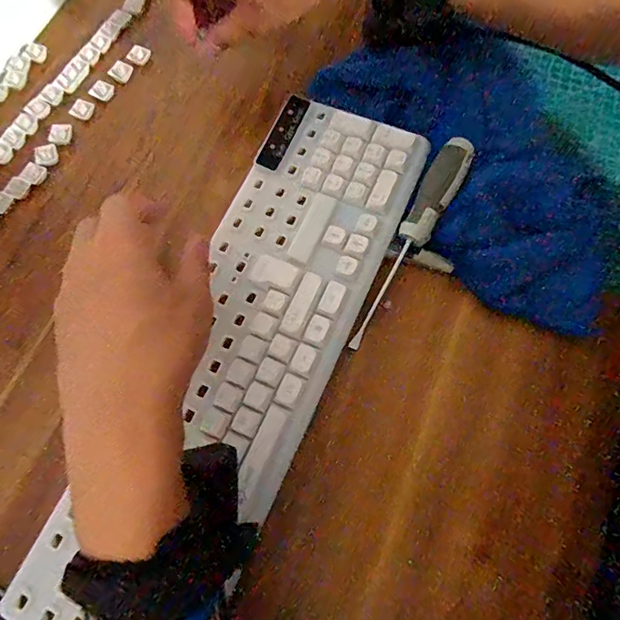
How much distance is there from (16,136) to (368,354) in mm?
367

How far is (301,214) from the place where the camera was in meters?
0.339

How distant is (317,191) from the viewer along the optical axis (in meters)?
0.341

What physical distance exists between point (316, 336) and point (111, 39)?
1.209 feet

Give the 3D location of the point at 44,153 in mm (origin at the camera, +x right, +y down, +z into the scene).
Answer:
(-234, -138, 379)

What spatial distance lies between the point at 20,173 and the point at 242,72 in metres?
0.211

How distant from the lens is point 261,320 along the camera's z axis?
317 mm

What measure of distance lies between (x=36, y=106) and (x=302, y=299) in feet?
1.033

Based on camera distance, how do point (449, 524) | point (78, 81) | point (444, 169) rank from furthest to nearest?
point (78, 81) → point (444, 169) → point (449, 524)

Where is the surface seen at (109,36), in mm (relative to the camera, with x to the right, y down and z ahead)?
(-197, -270, 422)

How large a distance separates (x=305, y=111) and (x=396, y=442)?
281 mm

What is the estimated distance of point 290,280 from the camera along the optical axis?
0.321 metres

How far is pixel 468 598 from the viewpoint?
0.266 m

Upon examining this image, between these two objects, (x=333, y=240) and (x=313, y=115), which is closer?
(x=333, y=240)

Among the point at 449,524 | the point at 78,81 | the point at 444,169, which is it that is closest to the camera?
the point at 449,524

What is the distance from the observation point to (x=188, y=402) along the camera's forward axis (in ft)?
0.982

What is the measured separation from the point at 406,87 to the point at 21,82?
360mm

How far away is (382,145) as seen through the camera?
345 millimetres

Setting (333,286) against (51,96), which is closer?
(333,286)

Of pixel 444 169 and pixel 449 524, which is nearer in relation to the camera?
pixel 449 524

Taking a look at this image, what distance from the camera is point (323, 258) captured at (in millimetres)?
323

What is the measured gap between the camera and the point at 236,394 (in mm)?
303

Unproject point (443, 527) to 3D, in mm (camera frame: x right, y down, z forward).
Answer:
(89, 145, 287)
